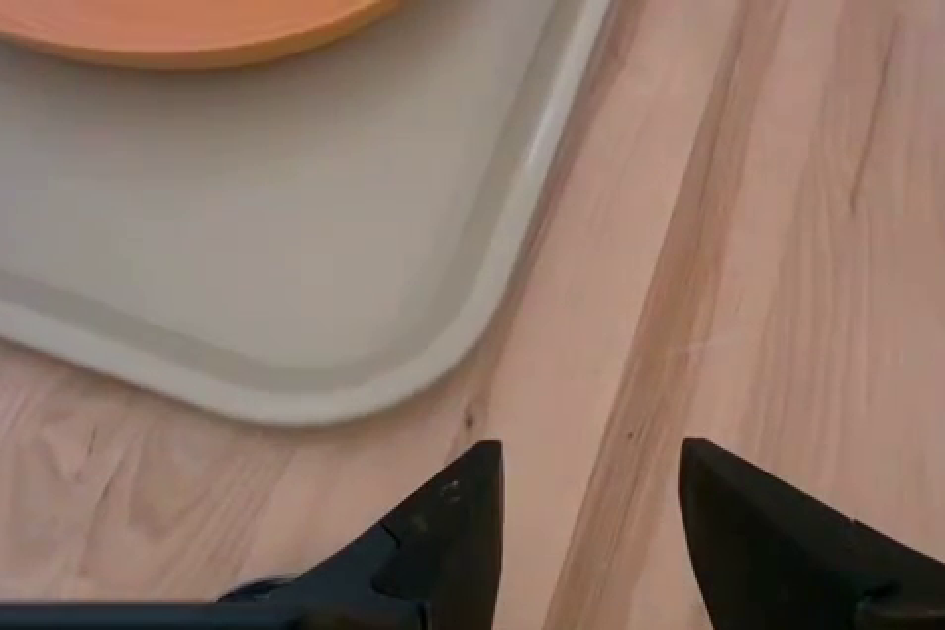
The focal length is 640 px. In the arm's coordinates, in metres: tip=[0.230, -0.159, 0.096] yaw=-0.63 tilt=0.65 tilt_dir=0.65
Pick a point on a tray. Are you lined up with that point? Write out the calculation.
Tray: at (238, 234)
Spot straight below the gripper: (492, 506)
Error right in the picture ≈ -0.088 m
Error up in the picture ≈ 0.090 m
Picture right, in the arm's axes = (cos(yaw), sin(yaw)) = (cos(-0.63), sin(-0.63)) = (0.808, -0.589)
Picture up, in the arm's axes = (-sin(yaw), cos(yaw)) = (0.589, 0.808)
Move = error right * picture right + error up * picture up = -0.088 * (0.808, -0.589) + 0.090 * (0.589, 0.808) = (-0.018, 0.125) m
Goal = tip + move = (0.230, -0.159) + (-0.018, 0.125) = (0.212, -0.034) m
Length of the move = sqrt((-0.018)^2 + 0.125^2) = 0.126 m
Lined up (within 0.02 m)? 0.126 >= 0.02, so no
